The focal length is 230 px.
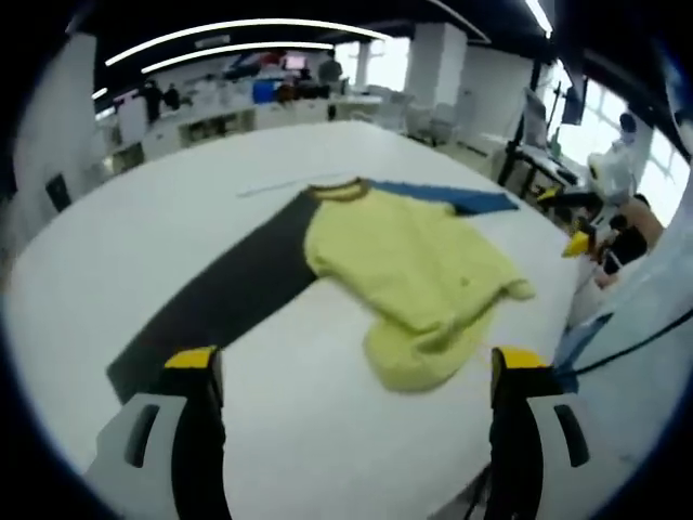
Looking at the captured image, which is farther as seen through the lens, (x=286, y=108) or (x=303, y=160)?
(x=286, y=108)

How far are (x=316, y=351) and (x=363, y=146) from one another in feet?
2.296

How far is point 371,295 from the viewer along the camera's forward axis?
26.4cm

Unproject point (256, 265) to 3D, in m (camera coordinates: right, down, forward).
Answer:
(-0.132, 0.016, 0.287)

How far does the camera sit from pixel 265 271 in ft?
0.931

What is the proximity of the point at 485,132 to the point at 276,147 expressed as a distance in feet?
15.273

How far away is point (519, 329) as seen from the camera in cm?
24.8

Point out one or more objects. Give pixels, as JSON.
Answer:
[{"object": "white table", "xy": [130, 238]}]

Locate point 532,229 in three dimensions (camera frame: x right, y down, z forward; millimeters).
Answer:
(461, -64, 466)

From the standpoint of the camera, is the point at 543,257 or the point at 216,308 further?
the point at 543,257

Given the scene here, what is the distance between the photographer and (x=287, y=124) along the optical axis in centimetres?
200.1

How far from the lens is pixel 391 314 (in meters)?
0.243

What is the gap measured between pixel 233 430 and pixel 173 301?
179 mm

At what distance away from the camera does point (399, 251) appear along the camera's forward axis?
13.04 inches

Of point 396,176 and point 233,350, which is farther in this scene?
point 396,176

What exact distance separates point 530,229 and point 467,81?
4.884 meters

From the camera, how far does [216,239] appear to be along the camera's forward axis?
320 millimetres

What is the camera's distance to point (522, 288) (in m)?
0.298
